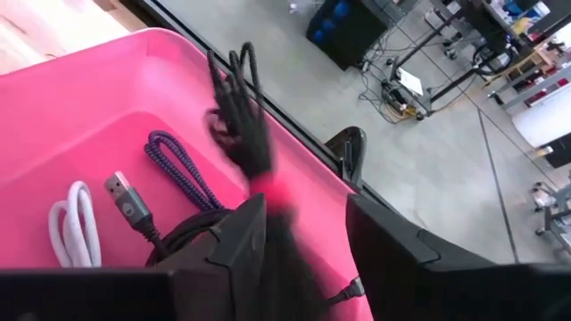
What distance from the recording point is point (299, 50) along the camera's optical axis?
2196 millimetres

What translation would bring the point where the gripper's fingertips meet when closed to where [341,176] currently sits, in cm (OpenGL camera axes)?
(4.4, 0.2, -16.6)

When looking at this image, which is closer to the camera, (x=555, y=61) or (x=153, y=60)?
(x=153, y=60)

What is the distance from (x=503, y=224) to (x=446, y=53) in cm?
281.9

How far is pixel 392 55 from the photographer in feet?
10.139

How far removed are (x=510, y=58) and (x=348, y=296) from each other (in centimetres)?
272.4

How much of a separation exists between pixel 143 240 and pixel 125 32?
0.181m

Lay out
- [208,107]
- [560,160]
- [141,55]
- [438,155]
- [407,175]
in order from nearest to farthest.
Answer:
1. [141,55]
2. [208,107]
3. [407,175]
4. [438,155]
5. [560,160]

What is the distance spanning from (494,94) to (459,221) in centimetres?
352.6

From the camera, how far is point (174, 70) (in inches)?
7.50

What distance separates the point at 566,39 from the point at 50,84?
5.734m

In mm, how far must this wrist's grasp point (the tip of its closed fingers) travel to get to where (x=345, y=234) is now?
119

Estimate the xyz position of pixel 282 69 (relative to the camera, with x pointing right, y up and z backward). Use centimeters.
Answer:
(-1.0, 60.1, -194.8)

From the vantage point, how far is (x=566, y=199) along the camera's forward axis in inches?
124.80

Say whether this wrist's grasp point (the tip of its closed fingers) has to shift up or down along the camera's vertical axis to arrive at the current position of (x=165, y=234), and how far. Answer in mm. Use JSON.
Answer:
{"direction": "down", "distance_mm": 30}

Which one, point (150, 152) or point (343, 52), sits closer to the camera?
point (150, 152)

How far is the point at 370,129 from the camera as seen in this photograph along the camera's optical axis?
7.178 feet

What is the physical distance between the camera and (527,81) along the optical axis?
4.410m

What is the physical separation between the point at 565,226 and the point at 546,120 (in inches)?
72.56

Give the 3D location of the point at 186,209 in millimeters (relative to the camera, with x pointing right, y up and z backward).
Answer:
(-66, -34, -196)

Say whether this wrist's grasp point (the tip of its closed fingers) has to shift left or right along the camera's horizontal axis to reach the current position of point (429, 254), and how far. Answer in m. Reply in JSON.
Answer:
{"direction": "right", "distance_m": 0.021}

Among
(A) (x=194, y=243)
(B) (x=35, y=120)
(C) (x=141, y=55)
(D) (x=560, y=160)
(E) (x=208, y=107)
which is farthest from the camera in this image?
(D) (x=560, y=160)

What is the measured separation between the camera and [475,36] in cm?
244.9

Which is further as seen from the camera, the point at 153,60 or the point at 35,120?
the point at 153,60

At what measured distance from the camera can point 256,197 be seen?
3.97 inches

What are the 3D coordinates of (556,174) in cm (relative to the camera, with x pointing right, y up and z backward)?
(383.6, -22.5, -403.3)

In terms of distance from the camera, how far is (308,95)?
195.7cm
